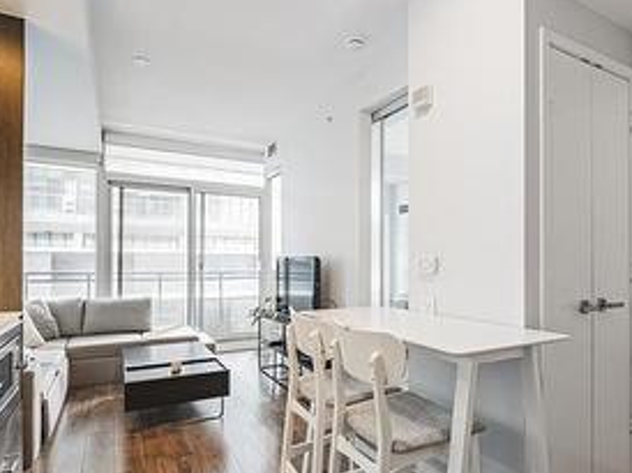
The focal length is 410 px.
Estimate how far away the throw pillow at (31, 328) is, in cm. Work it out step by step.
Endpoints: (24, 313), (43, 345)
Physical size ≈ 33.2 cm
Size in pixels = √((43 − 24)² + (345 − 313)²) = 37 px
Depth = focal length × physical size / size in pixels = 410 × 33.2 / 37 = 367.9 cm
